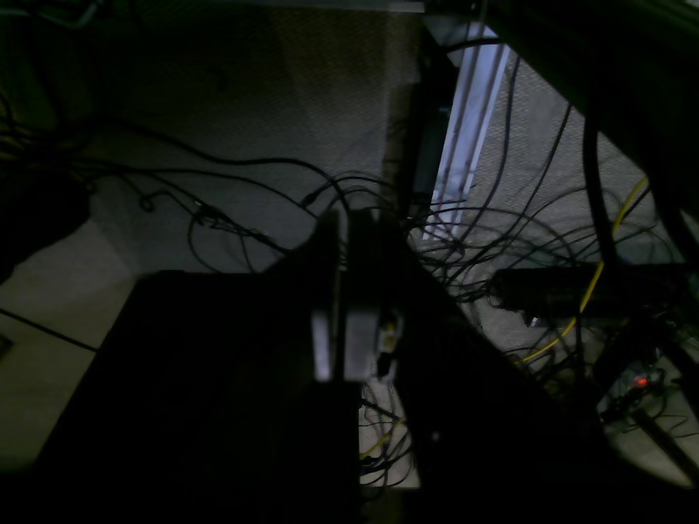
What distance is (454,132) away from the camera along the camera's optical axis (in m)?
0.606

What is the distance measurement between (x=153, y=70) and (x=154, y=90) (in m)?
0.031

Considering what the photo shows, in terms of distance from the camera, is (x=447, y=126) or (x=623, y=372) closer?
(x=447, y=126)

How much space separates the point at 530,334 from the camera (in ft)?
3.199

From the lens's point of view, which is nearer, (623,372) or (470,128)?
(470,128)

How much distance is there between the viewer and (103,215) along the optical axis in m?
0.773

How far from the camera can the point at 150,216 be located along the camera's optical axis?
76.8cm

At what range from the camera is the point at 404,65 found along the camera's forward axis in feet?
1.878

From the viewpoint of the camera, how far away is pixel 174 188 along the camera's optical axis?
2.384ft

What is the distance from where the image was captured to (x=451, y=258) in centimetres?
82.8

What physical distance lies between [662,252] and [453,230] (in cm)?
46.3

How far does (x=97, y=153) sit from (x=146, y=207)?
12.1 centimetres

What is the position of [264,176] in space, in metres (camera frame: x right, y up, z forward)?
(-0.150, 0.151, 0.701)

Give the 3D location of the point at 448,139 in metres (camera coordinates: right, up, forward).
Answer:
(0.151, 0.188, 0.608)

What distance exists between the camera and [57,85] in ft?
2.029

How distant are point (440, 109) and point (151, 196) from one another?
21.04 inches

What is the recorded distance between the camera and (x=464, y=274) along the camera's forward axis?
85.9cm

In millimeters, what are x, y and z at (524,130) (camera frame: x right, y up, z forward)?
(289, 217, 654)

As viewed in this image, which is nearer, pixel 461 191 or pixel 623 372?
pixel 461 191

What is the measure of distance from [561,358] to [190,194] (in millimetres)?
967

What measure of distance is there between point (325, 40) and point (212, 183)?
315mm
